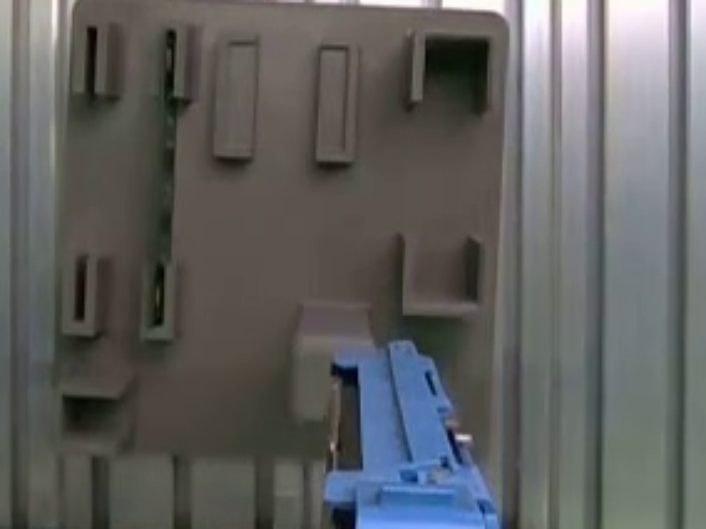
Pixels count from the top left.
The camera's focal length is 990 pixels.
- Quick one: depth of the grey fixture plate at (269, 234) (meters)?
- 0.463 m
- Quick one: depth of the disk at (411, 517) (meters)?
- 0.132 m
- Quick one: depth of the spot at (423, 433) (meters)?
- 0.175 m
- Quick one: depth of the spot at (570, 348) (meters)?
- 0.481 m
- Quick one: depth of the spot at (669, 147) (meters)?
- 0.472 m
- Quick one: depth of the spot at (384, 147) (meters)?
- 0.460 m
